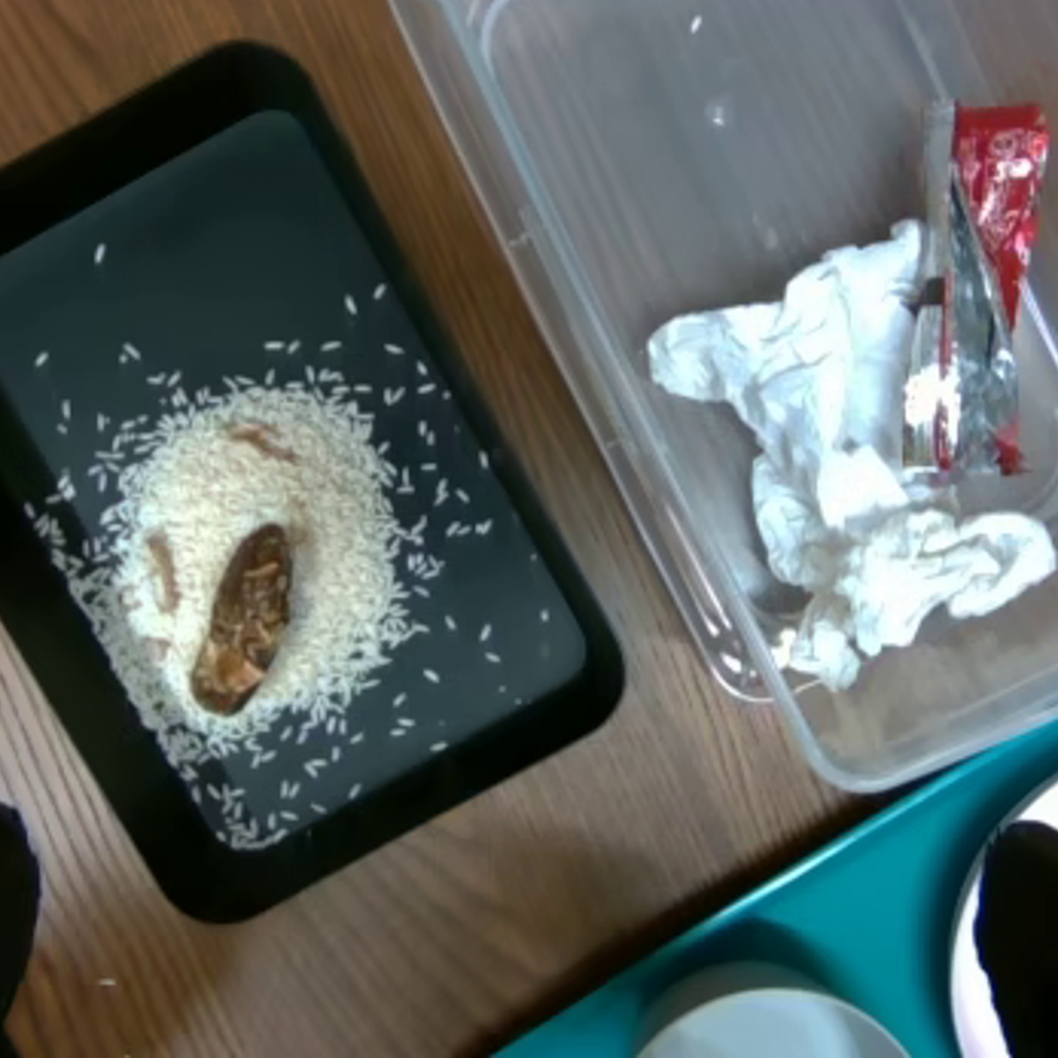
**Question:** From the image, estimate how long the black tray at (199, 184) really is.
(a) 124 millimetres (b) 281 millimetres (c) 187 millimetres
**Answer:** (b) 281 millimetres

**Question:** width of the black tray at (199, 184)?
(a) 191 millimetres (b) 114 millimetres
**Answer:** (a) 191 millimetres

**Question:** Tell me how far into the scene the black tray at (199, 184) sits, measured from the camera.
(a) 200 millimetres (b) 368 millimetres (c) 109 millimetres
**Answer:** (b) 368 millimetres

